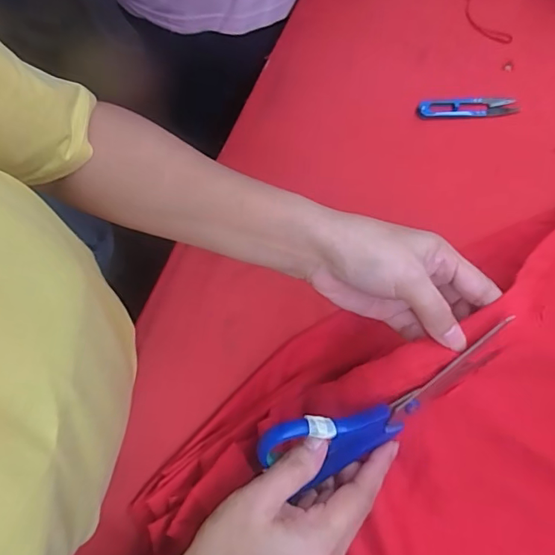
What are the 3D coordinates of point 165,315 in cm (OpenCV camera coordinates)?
(-10.5, 3.4, 45.0)

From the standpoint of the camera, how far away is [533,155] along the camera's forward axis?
0.49m

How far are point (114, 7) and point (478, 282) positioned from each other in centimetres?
126.1

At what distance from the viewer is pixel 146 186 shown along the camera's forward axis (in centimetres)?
33.4

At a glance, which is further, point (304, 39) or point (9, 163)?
point (304, 39)

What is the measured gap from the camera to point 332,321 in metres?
0.43

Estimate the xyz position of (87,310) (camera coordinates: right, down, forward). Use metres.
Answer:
(-0.112, 0.019, 0.283)

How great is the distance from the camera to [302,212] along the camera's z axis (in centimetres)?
30.4

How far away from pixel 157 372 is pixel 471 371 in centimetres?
25.7

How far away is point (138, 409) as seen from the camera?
1.381 ft

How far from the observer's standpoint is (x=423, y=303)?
292mm

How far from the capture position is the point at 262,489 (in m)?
0.29

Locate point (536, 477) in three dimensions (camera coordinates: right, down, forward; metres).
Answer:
(0.176, 0.134, 0.354)

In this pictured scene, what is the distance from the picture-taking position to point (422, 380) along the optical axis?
1.014 ft

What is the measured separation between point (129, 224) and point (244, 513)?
213 millimetres

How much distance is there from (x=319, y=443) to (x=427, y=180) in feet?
1.00

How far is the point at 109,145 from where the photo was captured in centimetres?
33.3

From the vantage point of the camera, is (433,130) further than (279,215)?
Yes

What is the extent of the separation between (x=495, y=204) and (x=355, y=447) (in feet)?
0.95

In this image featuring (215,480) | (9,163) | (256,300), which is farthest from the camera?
(256,300)

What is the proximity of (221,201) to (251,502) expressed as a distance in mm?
184

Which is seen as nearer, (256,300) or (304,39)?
(256,300)

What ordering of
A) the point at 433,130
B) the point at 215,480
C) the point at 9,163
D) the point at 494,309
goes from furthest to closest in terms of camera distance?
the point at 433,130 > the point at 215,480 > the point at 494,309 > the point at 9,163
